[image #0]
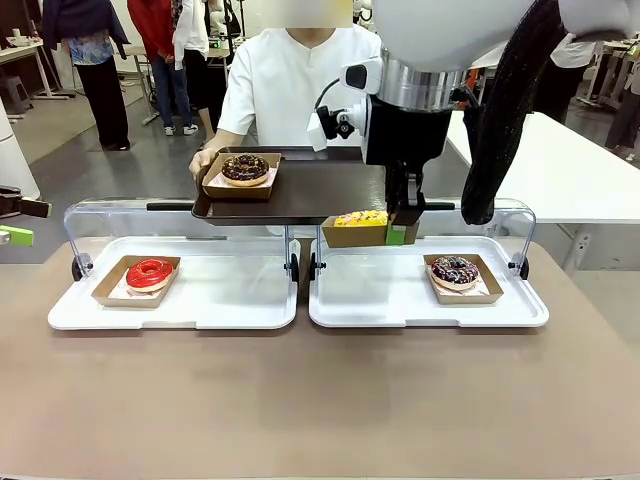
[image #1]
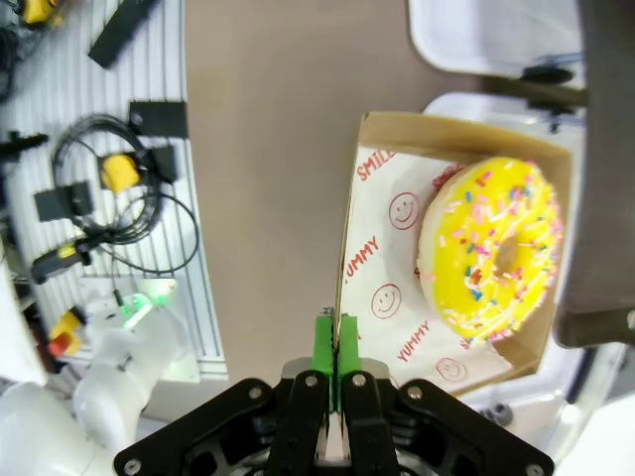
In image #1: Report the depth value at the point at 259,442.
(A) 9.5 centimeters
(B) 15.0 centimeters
A
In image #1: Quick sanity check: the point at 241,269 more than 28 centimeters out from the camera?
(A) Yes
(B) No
A
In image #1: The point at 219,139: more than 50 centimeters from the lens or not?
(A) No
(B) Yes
A
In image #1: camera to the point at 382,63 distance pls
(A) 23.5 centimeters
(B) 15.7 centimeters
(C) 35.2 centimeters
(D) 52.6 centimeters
C
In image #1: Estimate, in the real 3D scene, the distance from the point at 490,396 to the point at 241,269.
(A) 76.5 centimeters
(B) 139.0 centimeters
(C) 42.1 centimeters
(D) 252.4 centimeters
C
